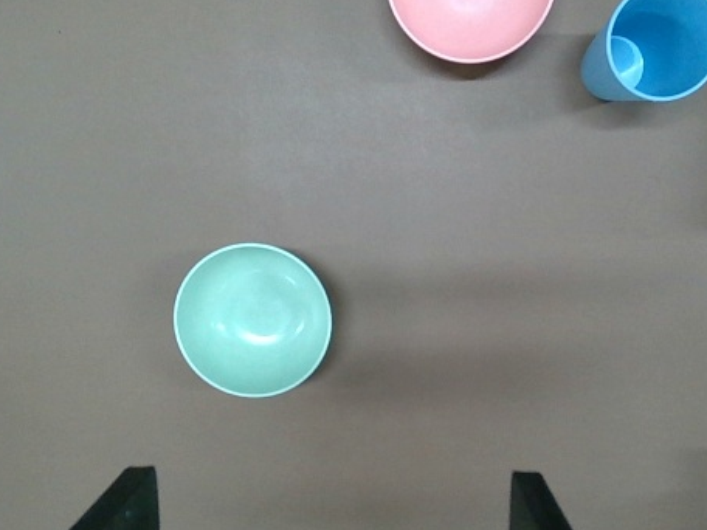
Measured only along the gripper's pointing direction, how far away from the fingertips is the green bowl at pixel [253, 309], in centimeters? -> Approximately 39.4 cm.
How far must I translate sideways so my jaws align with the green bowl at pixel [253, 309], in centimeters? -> Something like 10.2 cm to the left.
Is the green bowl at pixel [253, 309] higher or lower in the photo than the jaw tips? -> In the photo, the green bowl at pixel [253, 309] appears higher than the jaw tips.
